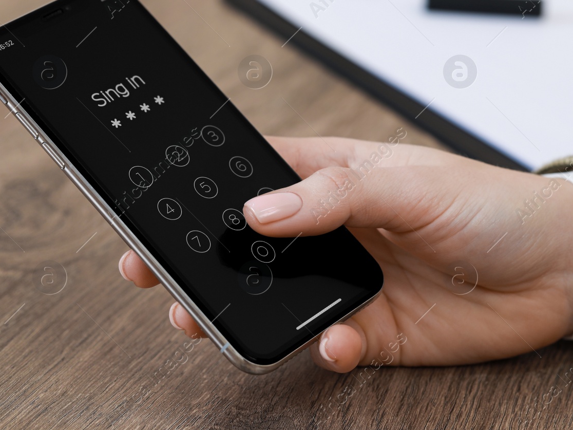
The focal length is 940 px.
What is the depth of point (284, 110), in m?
0.418
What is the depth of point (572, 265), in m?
0.341
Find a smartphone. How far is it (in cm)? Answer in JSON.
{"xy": [171, 172], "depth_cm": 31.7}
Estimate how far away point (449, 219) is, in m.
0.323
